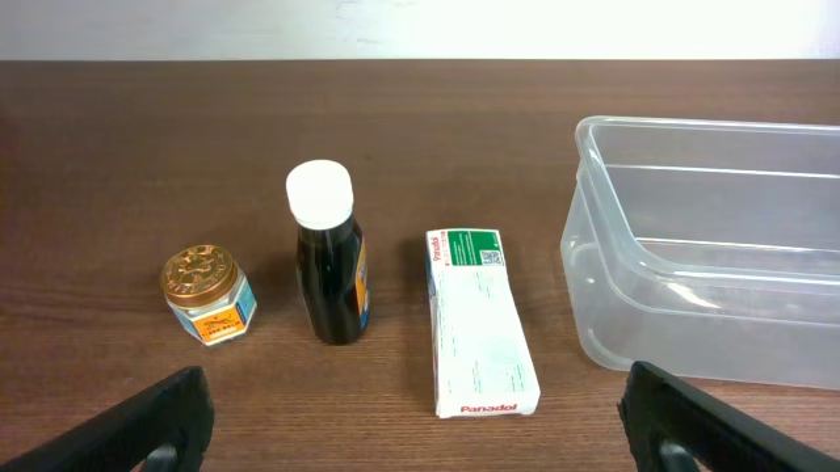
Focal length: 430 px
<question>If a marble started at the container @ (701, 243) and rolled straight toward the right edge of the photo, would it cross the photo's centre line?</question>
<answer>No</answer>
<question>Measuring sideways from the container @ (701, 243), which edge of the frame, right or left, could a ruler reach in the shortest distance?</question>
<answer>Right</answer>
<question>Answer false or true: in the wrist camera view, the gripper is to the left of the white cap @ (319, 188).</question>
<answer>False</answer>
